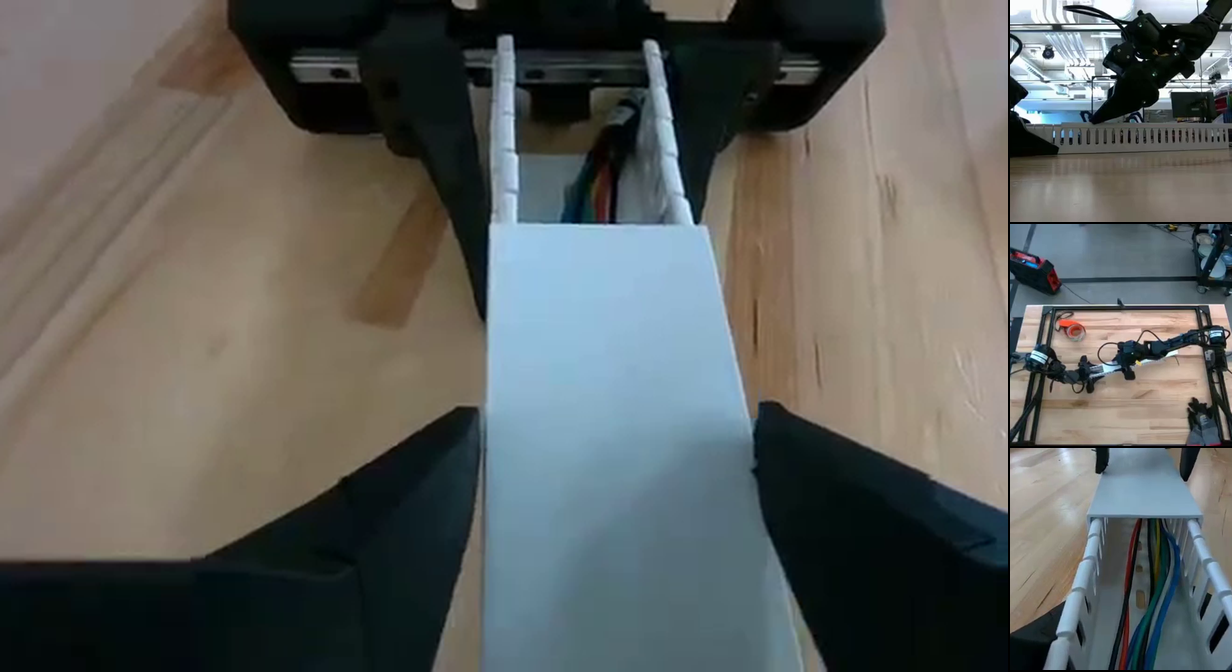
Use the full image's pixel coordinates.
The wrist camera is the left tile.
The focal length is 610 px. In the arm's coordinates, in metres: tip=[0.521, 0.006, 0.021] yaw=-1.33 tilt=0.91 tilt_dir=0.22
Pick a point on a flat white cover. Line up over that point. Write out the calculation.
Flat white cover: at (609, 411)
Going straight down, the gripper lands at: (636, 440)
Gap right in the picture ≈ -0.006 m
Gap up in the picture ≈ 0.002 m
Picture right, in the arm's axes = (cos(yaw), sin(yaw)) = (cos(-1.33), sin(-1.33)) = (0.238, -0.971)
Picture up, in the arm's axes = (-sin(yaw), cos(yaw)) = (0.971, 0.238)
Move = gap right × picture right + gap up × picture up = -0.006 × (0.238, -0.971) + 0.002 × (0.971, 0.238) = (0.001, 0.006) m
Goal = tip + move = (0.521, 0.006) + (0.001, 0.006) = (0.522, 0.012) m
Length of the move = √(0.001² + 0.006²) = 0.006 m
Already lined up (within 0.02 m)? 0.006 < 0.02, so yes
